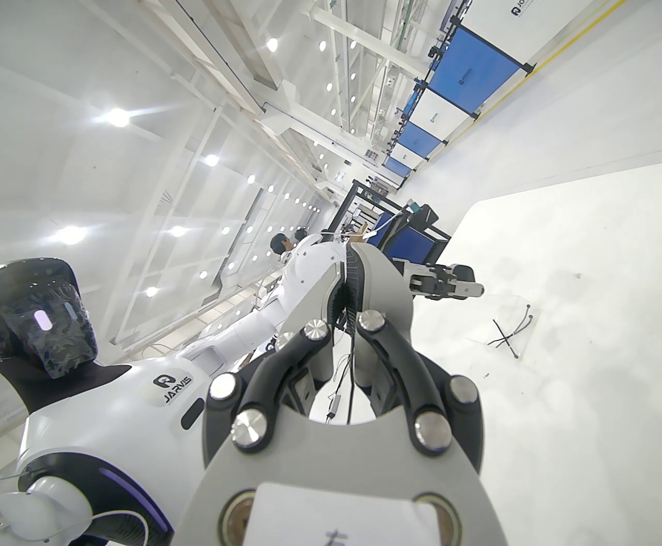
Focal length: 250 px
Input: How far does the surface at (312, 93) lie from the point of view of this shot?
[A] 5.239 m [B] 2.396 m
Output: A
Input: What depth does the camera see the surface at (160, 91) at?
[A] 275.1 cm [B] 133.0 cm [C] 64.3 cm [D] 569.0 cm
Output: A
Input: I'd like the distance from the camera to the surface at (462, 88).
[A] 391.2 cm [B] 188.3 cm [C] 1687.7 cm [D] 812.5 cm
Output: A
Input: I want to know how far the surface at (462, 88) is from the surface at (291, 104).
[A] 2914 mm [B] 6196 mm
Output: A
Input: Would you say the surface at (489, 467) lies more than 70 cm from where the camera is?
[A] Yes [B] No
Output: B
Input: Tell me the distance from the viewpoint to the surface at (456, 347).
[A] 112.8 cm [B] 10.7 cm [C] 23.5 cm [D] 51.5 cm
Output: D
